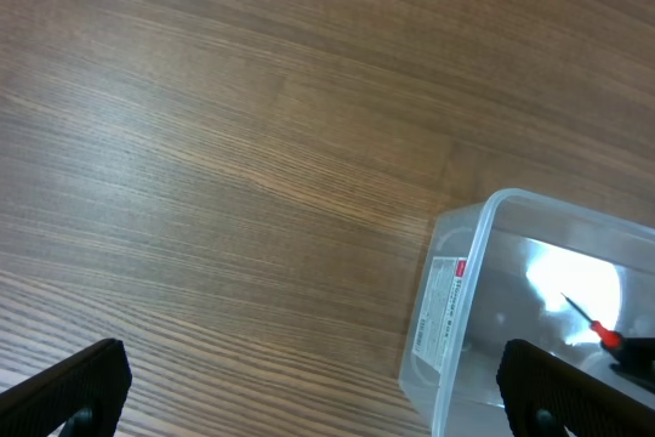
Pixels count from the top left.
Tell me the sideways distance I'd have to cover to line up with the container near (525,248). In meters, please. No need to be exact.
Right: 0.19 m
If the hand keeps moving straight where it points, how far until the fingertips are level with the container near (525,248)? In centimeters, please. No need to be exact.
Approximately 25 cm
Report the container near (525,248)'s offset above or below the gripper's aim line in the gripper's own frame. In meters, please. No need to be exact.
Down: 0.11 m
